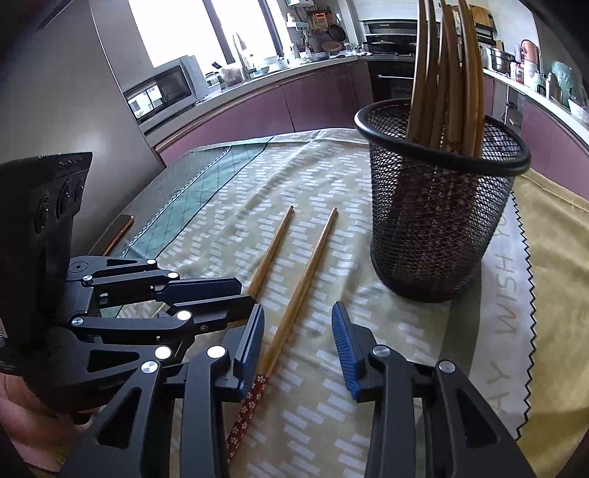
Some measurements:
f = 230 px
the spot at 163,118 depth: 0.675 m.
the spot at 427,191 to the spot at 388,129 straight line: 0.060 m.
nearest to cam (the spot at 299,205|the spot at 388,129): The spot at 388,129.
shallower of the spot at 272,164 and the spot at 435,112: The spot at 435,112.
the spot at 427,191 range from camera: 0.073 m.
the spot at 390,156 depth value: 0.078 m.
